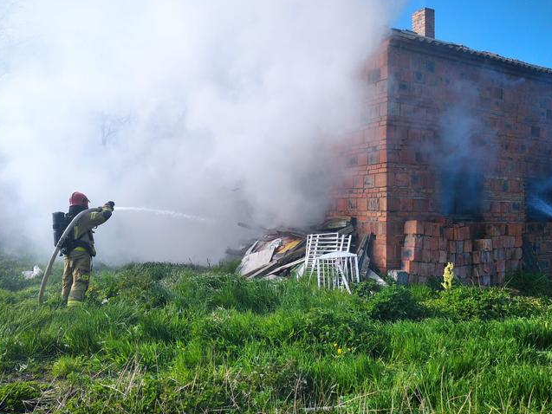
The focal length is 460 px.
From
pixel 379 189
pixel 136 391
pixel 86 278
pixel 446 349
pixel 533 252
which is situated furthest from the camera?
pixel 533 252

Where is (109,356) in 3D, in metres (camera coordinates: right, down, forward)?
(-1.74, 1.57, 4.84)

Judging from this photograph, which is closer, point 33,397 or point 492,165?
point 33,397

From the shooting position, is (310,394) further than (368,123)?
No

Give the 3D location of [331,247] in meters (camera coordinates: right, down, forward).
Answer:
(1.09, 0.79, 9.04)

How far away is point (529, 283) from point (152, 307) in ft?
24.6

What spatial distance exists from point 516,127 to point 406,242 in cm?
433

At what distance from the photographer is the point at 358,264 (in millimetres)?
8513

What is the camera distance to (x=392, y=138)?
8736mm

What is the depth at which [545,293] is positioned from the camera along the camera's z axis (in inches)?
360

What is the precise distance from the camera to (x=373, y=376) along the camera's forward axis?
13.2 ft

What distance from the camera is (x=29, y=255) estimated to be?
12074 millimetres

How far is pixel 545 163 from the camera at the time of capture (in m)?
11.0

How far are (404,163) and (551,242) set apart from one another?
4.98 metres

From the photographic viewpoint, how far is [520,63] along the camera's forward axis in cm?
1026

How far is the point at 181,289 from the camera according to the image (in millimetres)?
7229

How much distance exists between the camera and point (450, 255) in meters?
8.70

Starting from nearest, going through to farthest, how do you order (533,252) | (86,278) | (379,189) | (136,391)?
(136,391)
(86,278)
(379,189)
(533,252)

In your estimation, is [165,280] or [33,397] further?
[165,280]

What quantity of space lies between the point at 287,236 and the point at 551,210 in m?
6.80

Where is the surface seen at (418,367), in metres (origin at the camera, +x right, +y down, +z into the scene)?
(1.32, 1.48, 4.23)

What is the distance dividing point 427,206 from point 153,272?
553 cm

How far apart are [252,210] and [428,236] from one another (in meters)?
4.72
